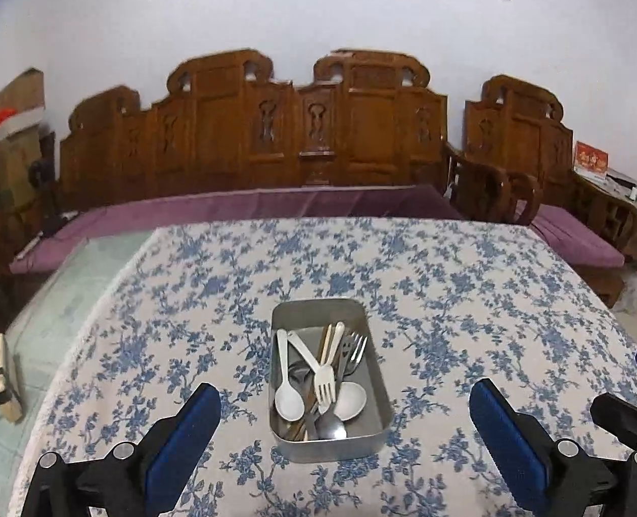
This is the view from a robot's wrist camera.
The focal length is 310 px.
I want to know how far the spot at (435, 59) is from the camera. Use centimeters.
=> ~117.8 centimeters.
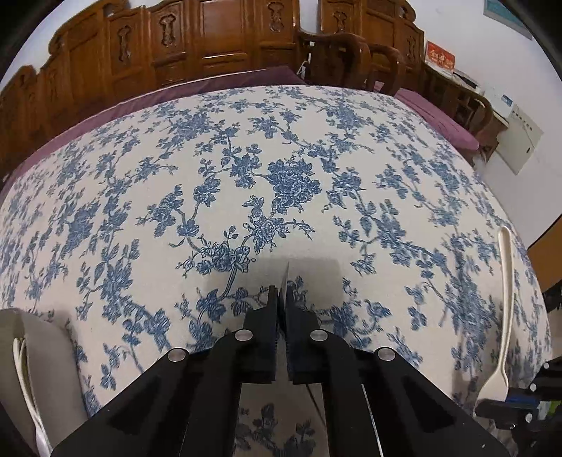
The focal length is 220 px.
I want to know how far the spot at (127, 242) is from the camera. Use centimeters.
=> ~15.0 centimeters.
